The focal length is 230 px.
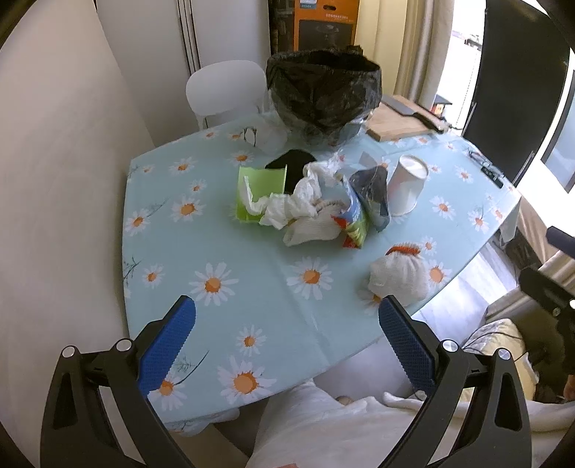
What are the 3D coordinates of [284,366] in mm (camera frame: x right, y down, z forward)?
(-3, 153, 232)

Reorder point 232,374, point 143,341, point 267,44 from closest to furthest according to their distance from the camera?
1. point 143,341
2. point 232,374
3. point 267,44

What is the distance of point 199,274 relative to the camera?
0.30 m

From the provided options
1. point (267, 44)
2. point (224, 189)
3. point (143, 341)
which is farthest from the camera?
point (267, 44)

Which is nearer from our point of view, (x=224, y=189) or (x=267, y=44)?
(x=224, y=189)

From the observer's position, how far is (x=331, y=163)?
35.8cm

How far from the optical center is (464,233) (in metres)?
0.34

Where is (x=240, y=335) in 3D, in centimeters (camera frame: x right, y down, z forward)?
(-5.6, 12.3, 25.4)

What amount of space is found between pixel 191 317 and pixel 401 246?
0.865ft

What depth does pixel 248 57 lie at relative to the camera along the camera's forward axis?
3.654 ft

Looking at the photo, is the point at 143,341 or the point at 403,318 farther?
the point at 403,318

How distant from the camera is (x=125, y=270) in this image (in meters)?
0.30

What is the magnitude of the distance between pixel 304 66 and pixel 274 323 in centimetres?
39.2

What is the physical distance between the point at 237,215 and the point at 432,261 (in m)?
0.31

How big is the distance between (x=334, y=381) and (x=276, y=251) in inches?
31.00

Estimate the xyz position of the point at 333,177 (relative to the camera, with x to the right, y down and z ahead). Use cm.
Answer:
(7.1, -8.7, 33.6)

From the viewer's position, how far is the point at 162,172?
1.438 ft

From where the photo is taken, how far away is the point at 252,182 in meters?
0.33

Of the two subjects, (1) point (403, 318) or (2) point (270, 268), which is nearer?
(1) point (403, 318)

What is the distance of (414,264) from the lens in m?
0.25

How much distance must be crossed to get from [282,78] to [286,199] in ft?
0.73

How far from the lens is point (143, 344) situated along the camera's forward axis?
0.210 ft

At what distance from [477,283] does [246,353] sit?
1406 mm
